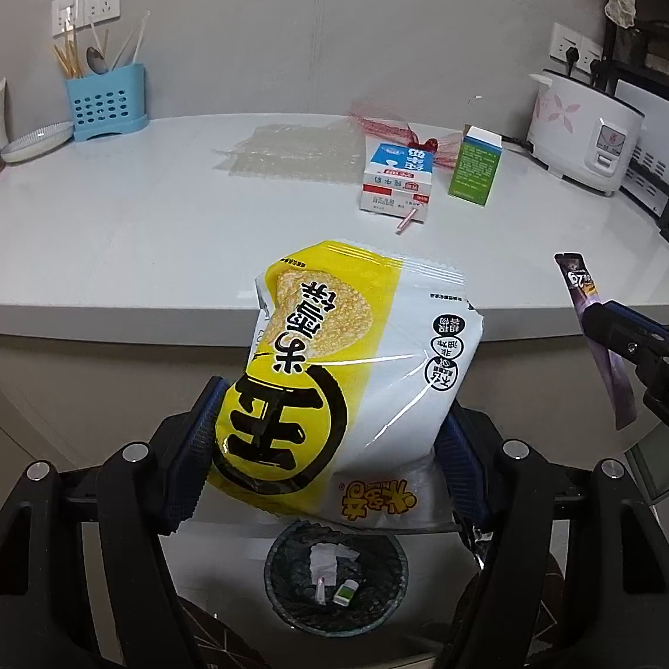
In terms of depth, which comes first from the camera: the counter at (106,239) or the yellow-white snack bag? the yellow-white snack bag
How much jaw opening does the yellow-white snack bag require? 5.8 cm
